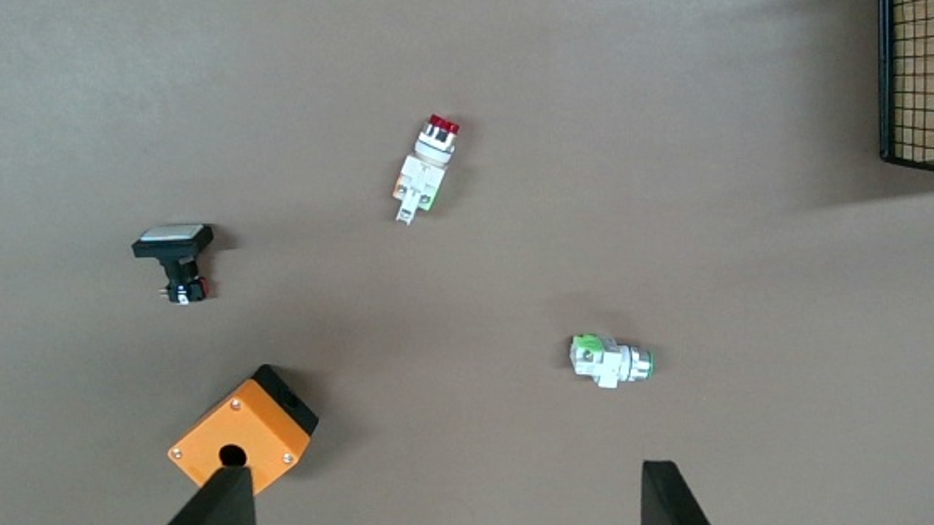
> Approach-axis distance from fingertips to the orange box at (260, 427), please.
32.2 centimetres
> How far left or right of the fingertips is the orange box?
16.7 centimetres to the left
